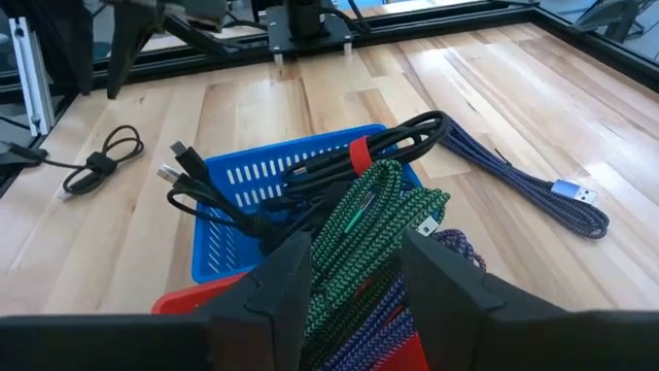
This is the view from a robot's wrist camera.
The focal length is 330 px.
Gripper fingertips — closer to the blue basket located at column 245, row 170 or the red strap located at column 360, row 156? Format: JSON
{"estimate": "red strap"}
